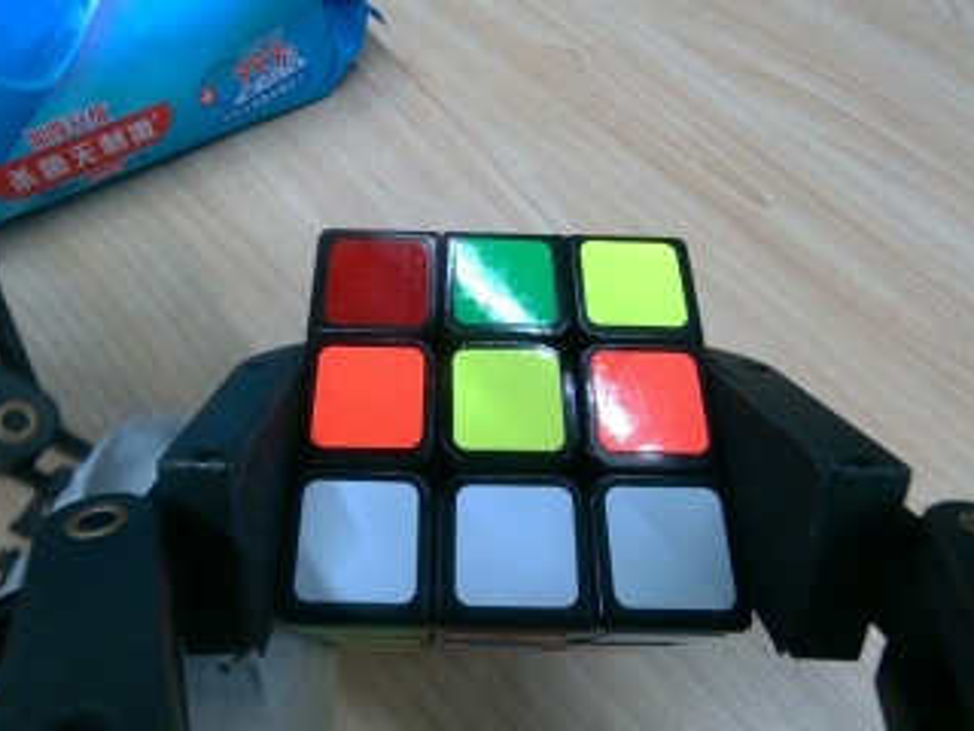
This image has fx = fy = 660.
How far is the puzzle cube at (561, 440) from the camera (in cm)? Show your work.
Real span ≈ 4.9 cm
Edge pixels: (299, 436), (719, 443)
Span in pixels = √((719 − 299)² + (443 − 436)²) = 420 px
Distance = focal length × real span ÷ span in pixels = 660 × 4.9 ÷ 420 = 7.7 cm
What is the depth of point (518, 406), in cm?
7.8
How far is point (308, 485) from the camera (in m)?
0.074
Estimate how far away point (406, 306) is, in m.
0.083
